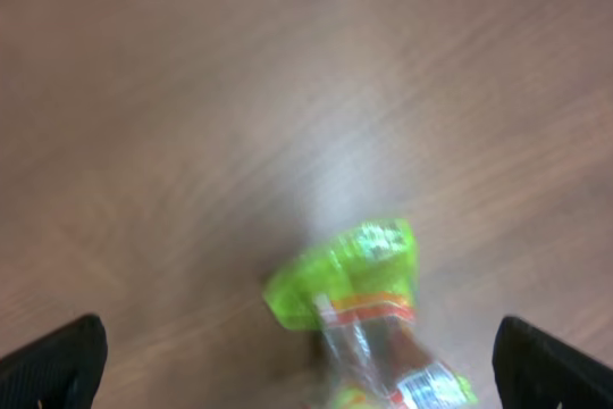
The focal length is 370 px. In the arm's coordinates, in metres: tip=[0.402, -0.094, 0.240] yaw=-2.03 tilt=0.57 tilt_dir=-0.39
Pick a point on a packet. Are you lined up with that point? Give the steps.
Packet: at (342, 293)
Going straight down, the gripper lands at: (305, 272)
Error right in the picture ≈ 0.032 m
Error up in the picture ≈ -0.017 m
Picture right, in the arm's axes = (cos(yaw), sin(yaw)) = (cos(-2.03), sin(-2.03)) = (-0.443, -0.896)
Picture up, in the arm's axes = (-sin(yaw), cos(yaw)) = (0.896, -0.443)
Move = error right × picture right + error up × picture up = 0.032 × (-0.443, -0.896) + (-0.017) × (0.896, -0.443) = (-0.029, -0.021) m
Target = tip + move = (0.402, -0.094) + (-0.029, -0.021) = (0.373, -0.115) m
Length of the move = √((-0.029)² + (-0.021)²) = 0.036 m
Lined up (within 0.02 m)? 0.036 ≥ 0.02, so no
